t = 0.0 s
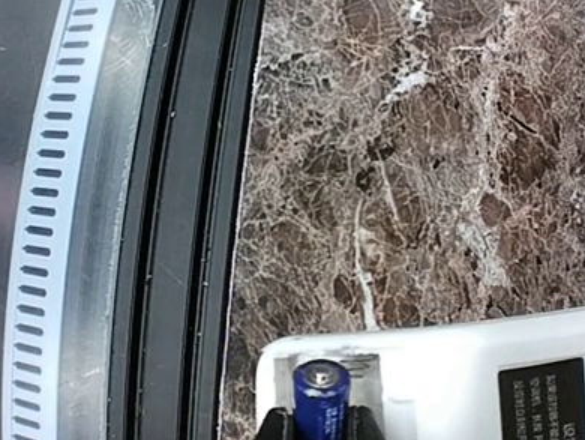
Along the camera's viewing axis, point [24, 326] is 257 millimeters out.
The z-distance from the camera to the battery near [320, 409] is 84 millimeters.
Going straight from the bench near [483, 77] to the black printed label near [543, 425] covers 210 millimeters.
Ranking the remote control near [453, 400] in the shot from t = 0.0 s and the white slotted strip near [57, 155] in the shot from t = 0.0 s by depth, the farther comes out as the white slotted strip.
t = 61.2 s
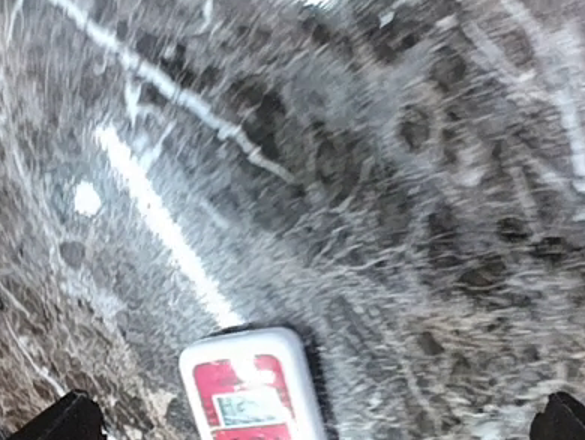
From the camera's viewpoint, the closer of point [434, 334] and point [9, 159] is point [434, 334].
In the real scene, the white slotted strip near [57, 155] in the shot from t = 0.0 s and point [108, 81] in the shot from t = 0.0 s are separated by 50 millimeters, point to point.
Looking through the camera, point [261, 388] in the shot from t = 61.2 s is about 205 millimeters away.
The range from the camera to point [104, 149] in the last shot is 237 millimeters.
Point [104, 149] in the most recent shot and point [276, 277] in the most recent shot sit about 104 millimeters from each other.
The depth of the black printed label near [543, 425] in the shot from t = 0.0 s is 84 millimeters.
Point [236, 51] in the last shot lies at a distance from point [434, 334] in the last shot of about 147 millimeters.
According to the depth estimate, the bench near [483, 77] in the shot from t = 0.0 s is 252 millimeters from the camera.
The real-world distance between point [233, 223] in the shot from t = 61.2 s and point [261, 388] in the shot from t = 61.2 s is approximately 71 millimeters.
